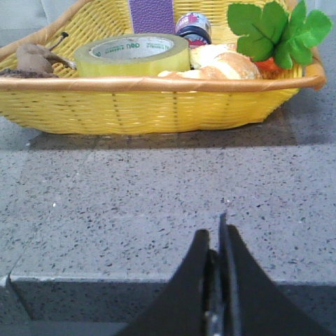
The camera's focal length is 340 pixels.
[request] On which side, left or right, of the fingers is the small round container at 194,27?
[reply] It's left for the small round container at 194,27.
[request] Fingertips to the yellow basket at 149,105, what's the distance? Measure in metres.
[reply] That's about 0.175 metres.
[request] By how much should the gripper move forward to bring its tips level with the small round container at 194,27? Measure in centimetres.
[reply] 34.9 centimetres in the pointing direction.
